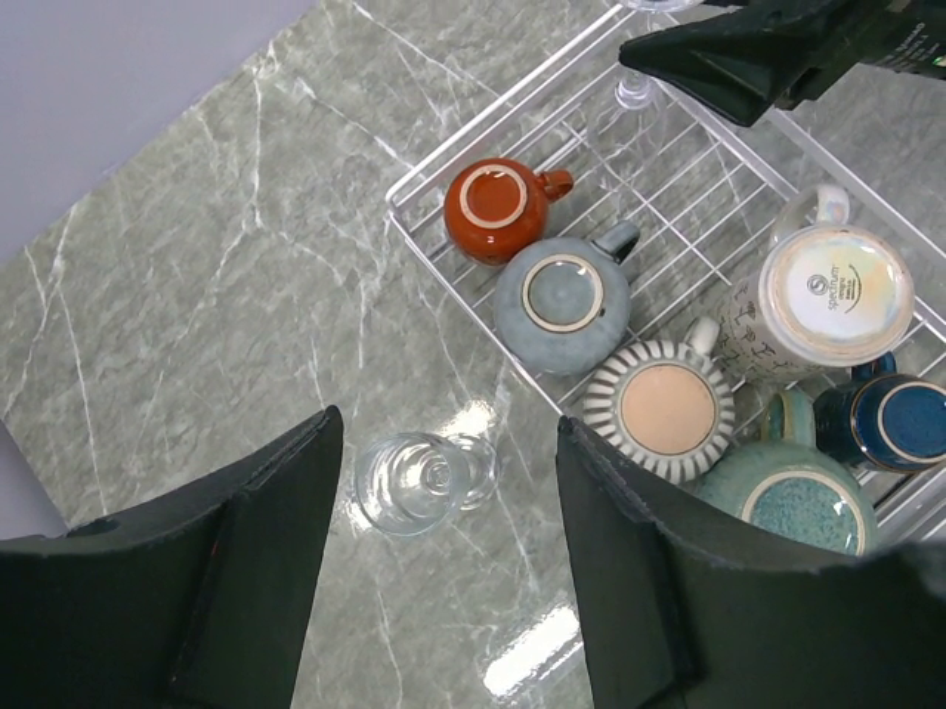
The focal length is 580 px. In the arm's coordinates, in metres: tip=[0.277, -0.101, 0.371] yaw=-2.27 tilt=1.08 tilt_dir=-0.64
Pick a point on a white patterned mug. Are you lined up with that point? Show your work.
White patterned mug: pixel (825, 303)
Where the gripper would land if lowered vertically: (516, 461)
Gap right in the picture ≈ 0.189 m
Gap up in the picture ≈ 0.089 m
Picture right, in the arm's axes = (cos(yaw), sin(yaw)) = (cos(-2.27), sin(-2.27)) = (-0.644, -0.765)
Picture up, in the arm's axes = (-sin(yaw), cos(yaw)) = (0.765, -0.644)
Move = gap right × picture right + gap up × picture up = 0.189 × (-0.644, -0.765) + 0.089 × (0.765, -0.644) = (-0.054, -0.202) m
Goal = tip + move = (0.277, -0.101) + (-0.054, -0.202) = (0.223, -0.303) m
Length of the move = √((-0.054)² + (-0.202)²) = 0.209 m
Lined up (within 0.02 m)? 0.209 ≥ 0.02, so no
